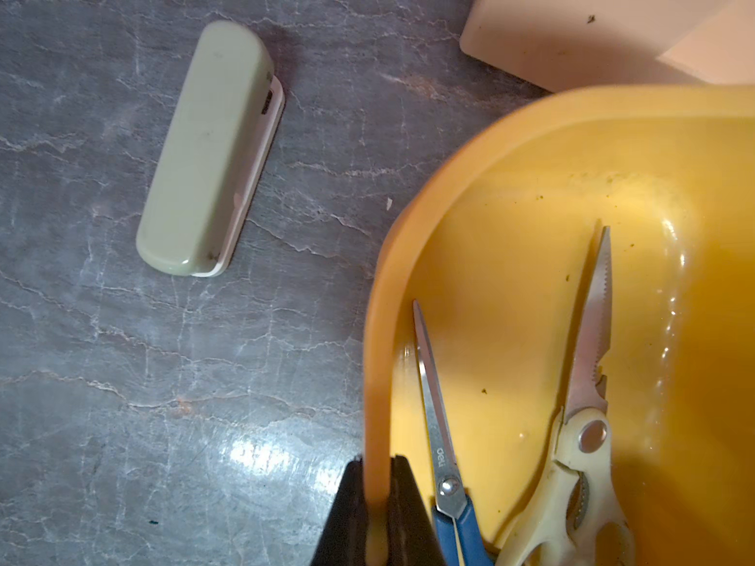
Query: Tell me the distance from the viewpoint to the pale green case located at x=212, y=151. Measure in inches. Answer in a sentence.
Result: The pale green case located at x=212, y=151 lies at roughly 5.5 inches from the camera.
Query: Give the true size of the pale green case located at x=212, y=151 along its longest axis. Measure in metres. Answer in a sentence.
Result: The true length of the pale green case located at x=212, y=151, not its pixel size, is 0.102 metres.
